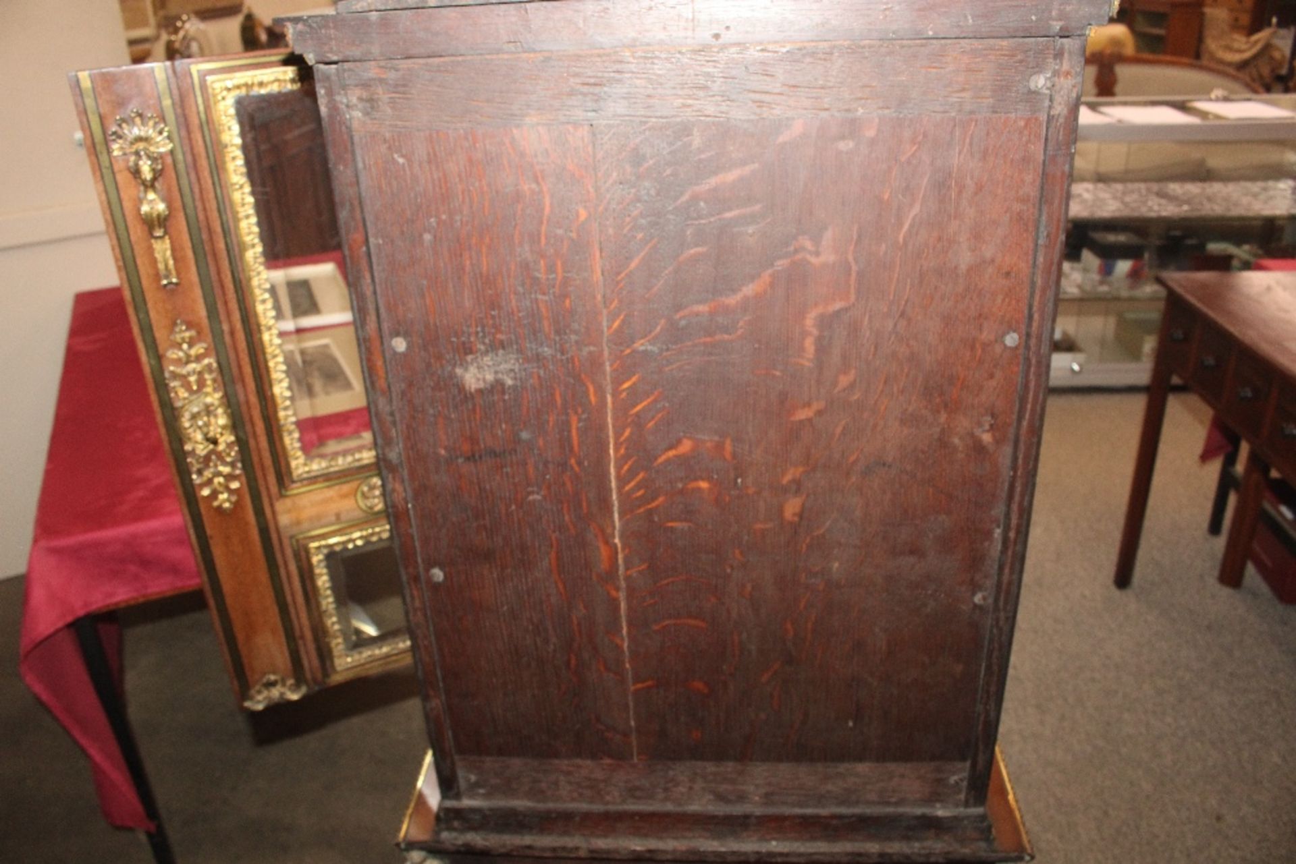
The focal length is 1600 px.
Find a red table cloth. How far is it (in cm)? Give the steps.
Location: (97, 533)
Opposite edges: (105, 816), (113, 288)
Apparent size = √((113 - 105)² + (816 - 288)²) = 528 px
Real size ≈ 85.0 cm
Depth = focal length × real size / apparent size = 1600 × 85.0 / 528 = 257.6 cm
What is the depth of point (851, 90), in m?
1.667
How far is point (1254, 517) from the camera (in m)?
3.468
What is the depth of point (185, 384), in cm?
233.9
